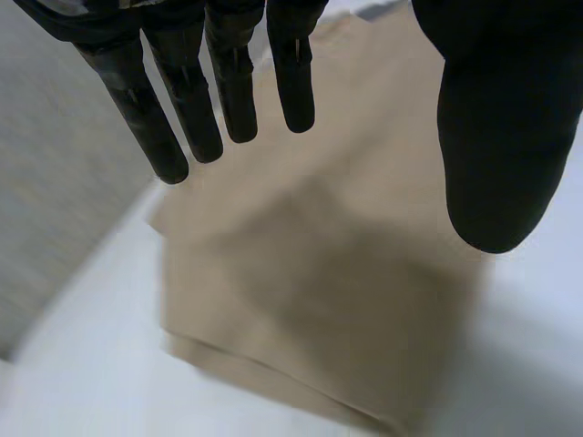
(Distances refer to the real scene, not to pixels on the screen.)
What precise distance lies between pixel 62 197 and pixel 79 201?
0.027 metres

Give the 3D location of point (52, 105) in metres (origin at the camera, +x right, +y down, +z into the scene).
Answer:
(-0.395, -0.192, 0.583)

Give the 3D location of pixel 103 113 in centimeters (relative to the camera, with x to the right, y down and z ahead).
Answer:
(-33.3, -19.1, 62.5)

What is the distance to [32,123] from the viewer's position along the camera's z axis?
1.882 ft

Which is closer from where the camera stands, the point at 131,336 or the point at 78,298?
the point at 131,336

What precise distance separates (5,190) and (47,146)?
9.7 cm

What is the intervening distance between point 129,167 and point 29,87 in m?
0.190

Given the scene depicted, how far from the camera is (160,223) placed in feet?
1.696

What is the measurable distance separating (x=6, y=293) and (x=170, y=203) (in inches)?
13.54

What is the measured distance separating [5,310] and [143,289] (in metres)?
0.376

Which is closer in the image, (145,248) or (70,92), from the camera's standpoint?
(145,248)

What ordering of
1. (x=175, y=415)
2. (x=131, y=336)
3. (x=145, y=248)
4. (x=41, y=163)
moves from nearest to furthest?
1. (x=175, y=415)
2. (x=131, y=336)
3. (x=145, y=248)
4. (x=41, y=163)

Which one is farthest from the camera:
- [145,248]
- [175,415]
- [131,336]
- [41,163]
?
[41,163]

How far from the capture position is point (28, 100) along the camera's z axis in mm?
566

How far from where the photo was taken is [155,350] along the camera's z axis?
31.8cm

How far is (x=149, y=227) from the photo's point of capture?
54.5 centimetres

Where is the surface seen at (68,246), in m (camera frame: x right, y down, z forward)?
(-0.401, 0.044, 0.637)

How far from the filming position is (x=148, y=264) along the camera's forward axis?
1.481ft

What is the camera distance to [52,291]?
638 millimetres

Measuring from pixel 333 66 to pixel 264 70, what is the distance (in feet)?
0.840

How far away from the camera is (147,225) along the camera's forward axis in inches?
22.12

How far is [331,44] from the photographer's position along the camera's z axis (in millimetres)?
501
